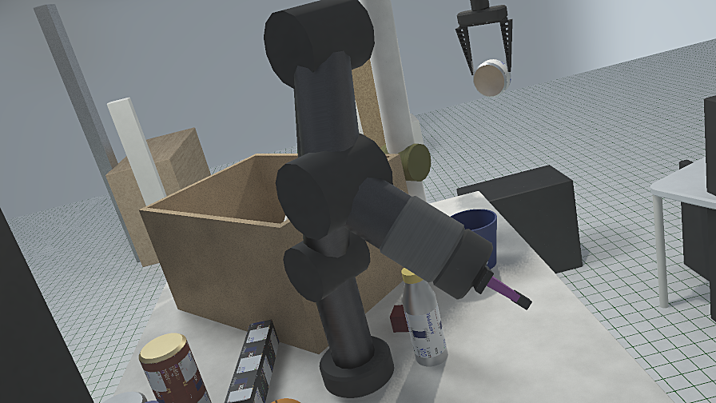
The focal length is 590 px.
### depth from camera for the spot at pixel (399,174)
About 1043 mm

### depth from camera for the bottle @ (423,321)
About 796 mm

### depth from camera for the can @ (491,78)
About 1374 mm

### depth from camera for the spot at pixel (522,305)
About 545 mm

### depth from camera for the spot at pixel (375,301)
About 1013 mm

